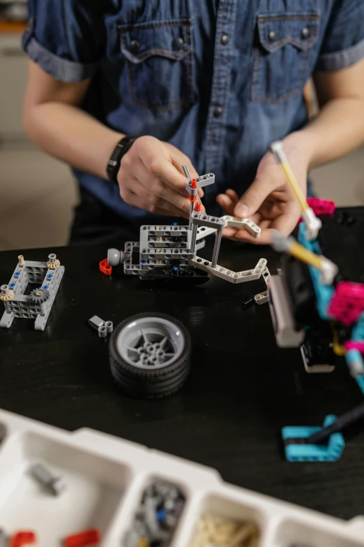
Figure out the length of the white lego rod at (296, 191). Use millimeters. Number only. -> 82
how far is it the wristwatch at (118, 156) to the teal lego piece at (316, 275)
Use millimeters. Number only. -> 326
